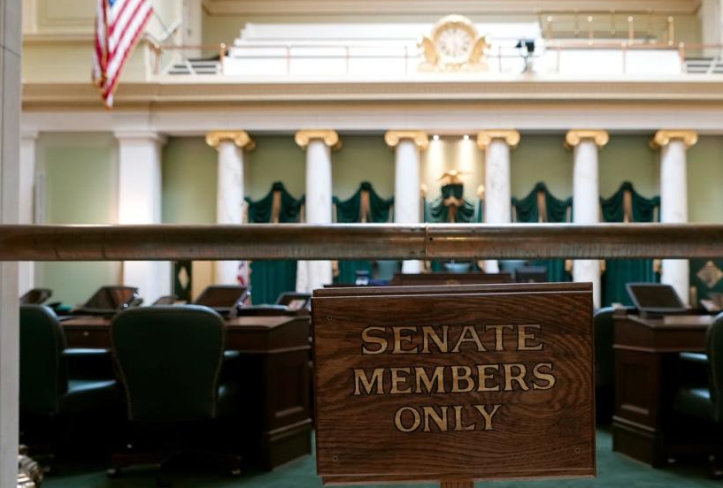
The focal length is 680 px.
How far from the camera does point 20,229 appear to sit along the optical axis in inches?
47.9

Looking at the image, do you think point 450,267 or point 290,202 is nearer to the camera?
point 450,267

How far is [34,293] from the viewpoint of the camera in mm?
9039

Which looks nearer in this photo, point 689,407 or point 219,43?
point 689,407

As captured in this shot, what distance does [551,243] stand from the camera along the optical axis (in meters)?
1.10

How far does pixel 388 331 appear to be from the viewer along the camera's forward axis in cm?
105

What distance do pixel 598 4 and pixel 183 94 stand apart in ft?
40.5

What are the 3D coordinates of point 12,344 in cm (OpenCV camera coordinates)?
(-76, 22, 157)

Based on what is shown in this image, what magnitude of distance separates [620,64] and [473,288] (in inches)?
659

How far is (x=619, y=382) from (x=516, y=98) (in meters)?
11.5

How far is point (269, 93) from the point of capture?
15894 mm

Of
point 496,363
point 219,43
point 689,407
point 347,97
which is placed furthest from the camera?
point 219,43

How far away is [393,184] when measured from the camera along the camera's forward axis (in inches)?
668

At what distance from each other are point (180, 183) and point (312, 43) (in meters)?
4.89

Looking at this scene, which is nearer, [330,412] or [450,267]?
[330,412]

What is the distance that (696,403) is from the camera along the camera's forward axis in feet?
13.1

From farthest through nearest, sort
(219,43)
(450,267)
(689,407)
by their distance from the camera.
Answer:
(219,43)
(450,267)
(689,407)

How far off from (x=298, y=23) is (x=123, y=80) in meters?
6.47

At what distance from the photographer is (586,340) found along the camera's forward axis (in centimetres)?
103

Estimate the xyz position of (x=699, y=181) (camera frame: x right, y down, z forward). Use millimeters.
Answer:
(8249, -1532, 16005)

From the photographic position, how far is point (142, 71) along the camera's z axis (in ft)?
52.9

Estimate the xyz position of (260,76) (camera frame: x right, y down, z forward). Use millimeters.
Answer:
(-2250, -3793, 16014)

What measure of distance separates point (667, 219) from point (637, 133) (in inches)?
91.1
